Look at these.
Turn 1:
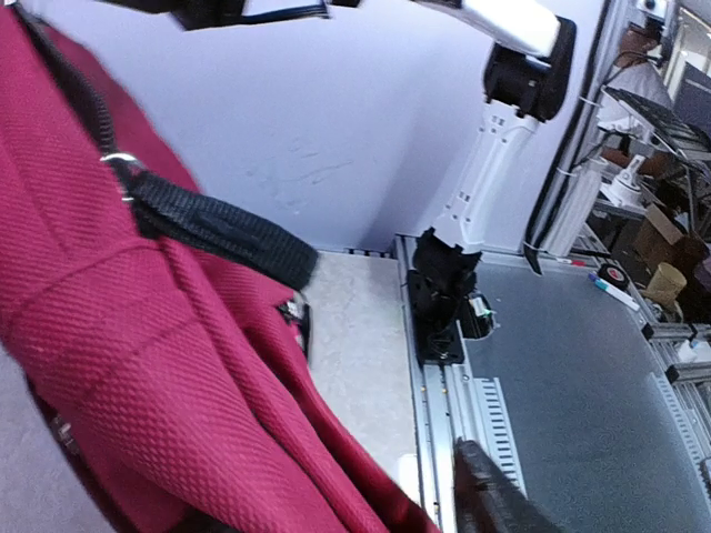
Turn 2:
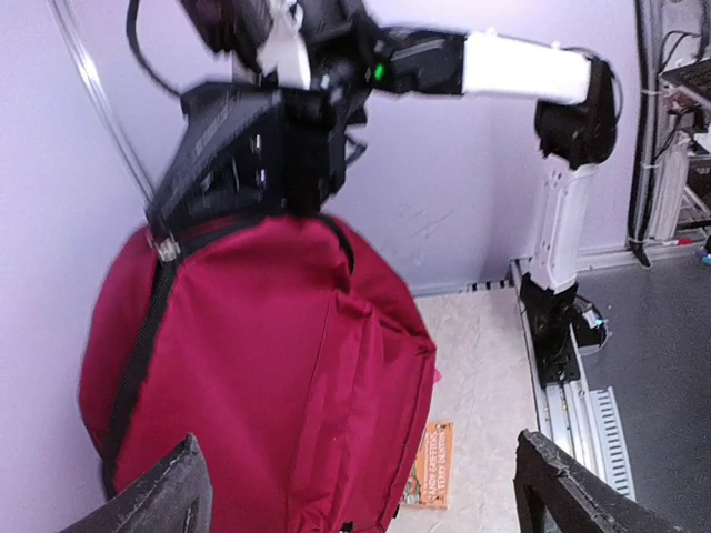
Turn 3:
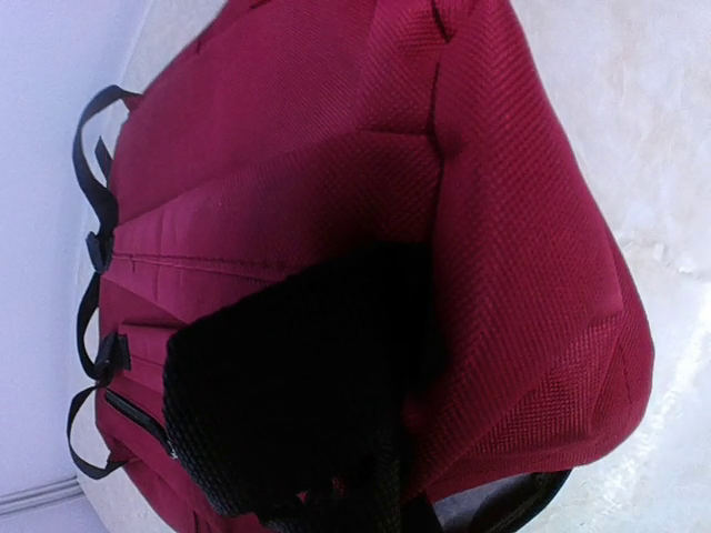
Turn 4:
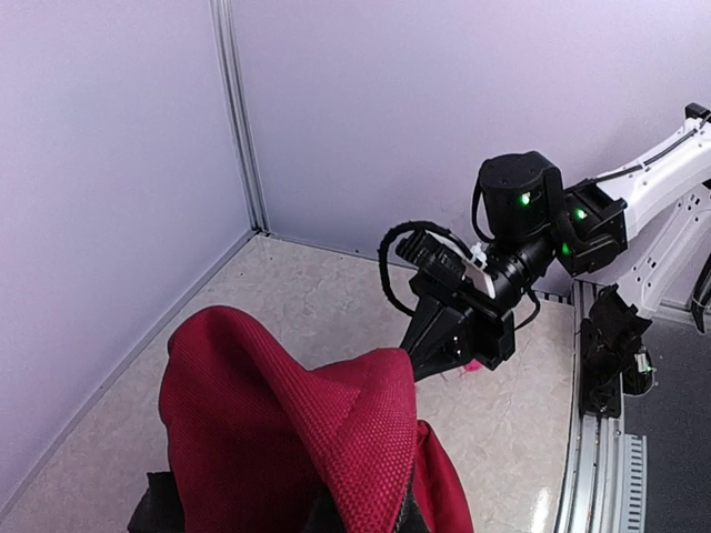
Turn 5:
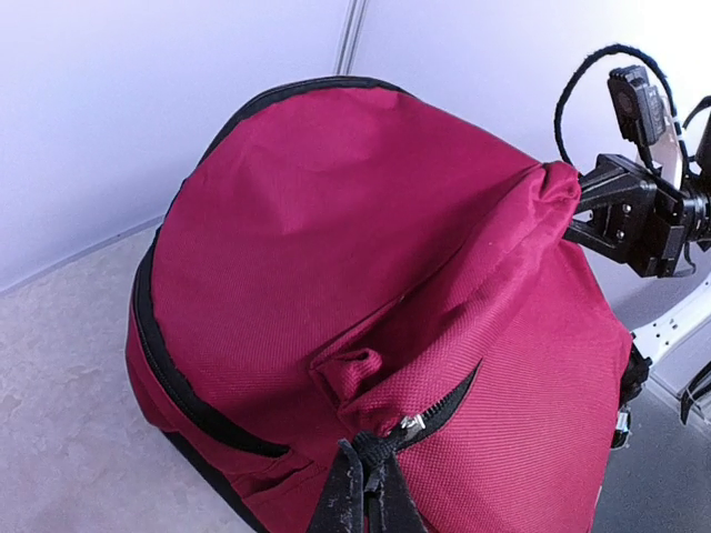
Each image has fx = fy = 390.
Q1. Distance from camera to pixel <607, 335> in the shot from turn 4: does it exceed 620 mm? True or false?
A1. false

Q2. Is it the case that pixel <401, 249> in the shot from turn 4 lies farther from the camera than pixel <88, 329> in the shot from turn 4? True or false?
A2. false

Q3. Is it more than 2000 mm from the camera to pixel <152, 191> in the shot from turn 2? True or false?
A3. false

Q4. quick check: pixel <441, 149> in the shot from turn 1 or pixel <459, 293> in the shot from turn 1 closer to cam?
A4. pixel <459, 293> in the shot from turn 1

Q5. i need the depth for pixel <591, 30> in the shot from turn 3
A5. 141 mm

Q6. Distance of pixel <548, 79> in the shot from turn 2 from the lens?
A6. 317 mm

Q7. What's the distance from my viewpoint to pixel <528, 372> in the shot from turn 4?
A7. 557 mm

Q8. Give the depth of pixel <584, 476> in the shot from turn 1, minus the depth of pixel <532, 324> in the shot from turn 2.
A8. -246 mm

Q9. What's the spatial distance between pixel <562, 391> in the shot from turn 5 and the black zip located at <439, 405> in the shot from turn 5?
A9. 101 mm

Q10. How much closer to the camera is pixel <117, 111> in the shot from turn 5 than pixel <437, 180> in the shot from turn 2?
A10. 224 mm

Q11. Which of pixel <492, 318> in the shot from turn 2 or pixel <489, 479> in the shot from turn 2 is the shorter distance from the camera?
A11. pixel <489, 479> in the shot from turn 2

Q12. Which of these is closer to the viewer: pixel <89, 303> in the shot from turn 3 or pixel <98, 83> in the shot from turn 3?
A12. pixel <89, 303> in the shot from turn 3

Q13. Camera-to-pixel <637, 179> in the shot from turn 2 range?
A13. 615 mm

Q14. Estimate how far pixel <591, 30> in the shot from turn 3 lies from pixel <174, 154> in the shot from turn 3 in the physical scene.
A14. 241 mm

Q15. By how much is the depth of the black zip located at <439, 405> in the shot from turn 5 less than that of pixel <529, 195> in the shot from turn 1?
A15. 601 mm

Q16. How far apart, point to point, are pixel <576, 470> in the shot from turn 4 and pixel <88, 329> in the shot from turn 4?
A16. 767 mm

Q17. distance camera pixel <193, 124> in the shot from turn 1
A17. 630 mm

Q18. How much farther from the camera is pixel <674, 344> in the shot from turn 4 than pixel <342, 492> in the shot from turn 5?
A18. 481 mm

